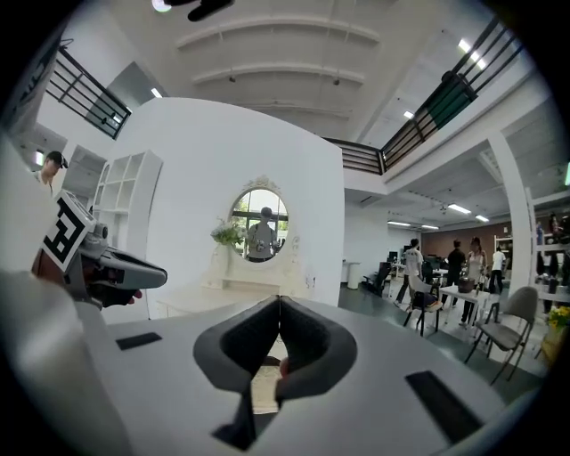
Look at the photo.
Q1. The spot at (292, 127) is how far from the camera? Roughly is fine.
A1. 107 cm

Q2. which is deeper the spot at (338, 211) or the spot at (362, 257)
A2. the spot at (362, 257)

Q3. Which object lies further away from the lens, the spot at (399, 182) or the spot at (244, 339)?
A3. the spot at (399, 182)

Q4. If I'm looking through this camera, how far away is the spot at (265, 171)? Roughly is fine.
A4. 100 cm

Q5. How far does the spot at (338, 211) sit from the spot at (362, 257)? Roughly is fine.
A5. 302 cm

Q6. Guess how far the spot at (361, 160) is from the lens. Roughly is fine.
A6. 260 cm

